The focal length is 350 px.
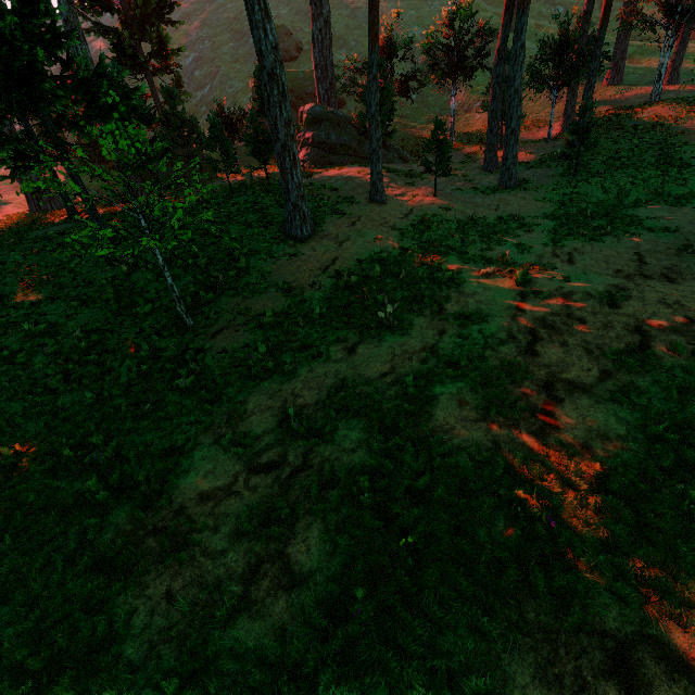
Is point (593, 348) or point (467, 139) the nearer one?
point (593, 348)

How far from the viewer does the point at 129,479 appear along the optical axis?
22.0ft

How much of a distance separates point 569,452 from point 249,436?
5762 millimetres

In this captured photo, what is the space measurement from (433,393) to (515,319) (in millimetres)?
3608

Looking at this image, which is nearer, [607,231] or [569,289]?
[569,289]

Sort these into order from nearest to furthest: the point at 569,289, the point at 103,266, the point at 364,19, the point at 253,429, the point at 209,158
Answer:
the point at 253,429
the point at 569,289
the point at 103,266
the point at 209,158
the point at 364,19

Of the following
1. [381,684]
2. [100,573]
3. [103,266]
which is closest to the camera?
[381,684]

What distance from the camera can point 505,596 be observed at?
4.05 metres

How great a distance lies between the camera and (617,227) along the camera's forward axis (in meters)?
14.7

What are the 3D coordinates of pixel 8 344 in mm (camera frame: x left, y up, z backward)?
(9949, 80, -10188)

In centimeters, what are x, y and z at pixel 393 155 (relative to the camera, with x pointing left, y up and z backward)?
(-375, 1557, -2823)

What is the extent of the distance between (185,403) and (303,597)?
5.50m

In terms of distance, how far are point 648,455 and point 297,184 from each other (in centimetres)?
1365

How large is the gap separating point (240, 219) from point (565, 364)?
14.0 metres

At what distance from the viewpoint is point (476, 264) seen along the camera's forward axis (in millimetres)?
12586

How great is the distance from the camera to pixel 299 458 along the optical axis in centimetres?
633

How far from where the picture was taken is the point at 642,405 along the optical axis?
5.93m

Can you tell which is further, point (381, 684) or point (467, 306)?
point (467, 306)

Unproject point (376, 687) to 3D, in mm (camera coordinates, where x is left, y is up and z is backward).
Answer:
(-299, -3542, -3615)

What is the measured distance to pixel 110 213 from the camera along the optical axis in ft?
59.8

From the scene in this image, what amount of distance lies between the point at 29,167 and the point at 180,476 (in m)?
14.0

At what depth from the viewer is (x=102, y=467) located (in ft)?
22.9

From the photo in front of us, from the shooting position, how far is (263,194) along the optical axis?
1767 centimetres
